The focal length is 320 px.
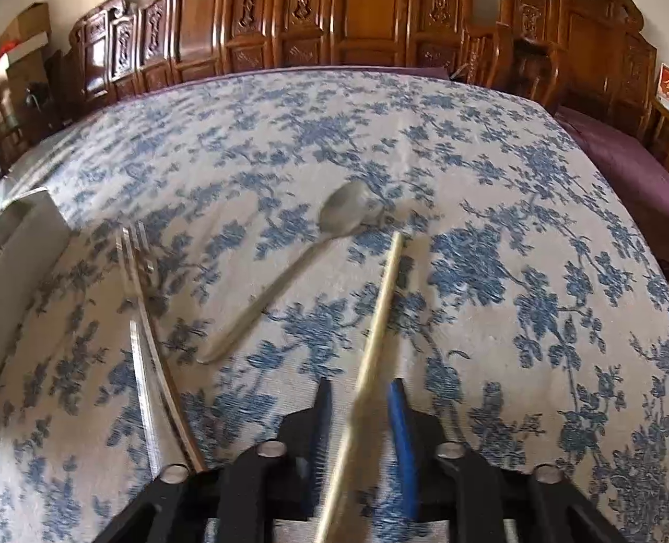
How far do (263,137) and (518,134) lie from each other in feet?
0.954

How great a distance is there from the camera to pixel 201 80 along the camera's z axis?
3.509ft

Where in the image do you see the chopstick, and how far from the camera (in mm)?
(378, 312), 153 mm

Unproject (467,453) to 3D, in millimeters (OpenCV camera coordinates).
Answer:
(32, 45, 65)

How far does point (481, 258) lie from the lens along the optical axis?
0.180 metres

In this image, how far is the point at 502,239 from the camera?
19.1 cm

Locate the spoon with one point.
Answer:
(284, 281)

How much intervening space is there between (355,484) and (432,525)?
35 millimetres

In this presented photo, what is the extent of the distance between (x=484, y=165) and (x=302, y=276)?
0.199 m

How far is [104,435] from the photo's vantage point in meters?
0.116

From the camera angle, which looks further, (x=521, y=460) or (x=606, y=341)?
(x=606, y=341)

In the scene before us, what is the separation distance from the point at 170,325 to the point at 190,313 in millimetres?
13

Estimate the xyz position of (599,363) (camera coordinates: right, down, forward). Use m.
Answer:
(0.145, 0.046, 0.126)

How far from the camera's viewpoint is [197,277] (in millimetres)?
180

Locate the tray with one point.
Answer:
(2, 292)

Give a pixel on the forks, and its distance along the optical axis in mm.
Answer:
(140, 312), 165 mm

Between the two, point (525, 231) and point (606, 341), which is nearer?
point (606, 341)

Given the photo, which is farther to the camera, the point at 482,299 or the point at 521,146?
the point at 521,146

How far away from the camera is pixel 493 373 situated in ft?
0.429

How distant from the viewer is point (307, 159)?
0.263m

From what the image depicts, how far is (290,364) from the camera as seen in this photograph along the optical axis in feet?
0.461
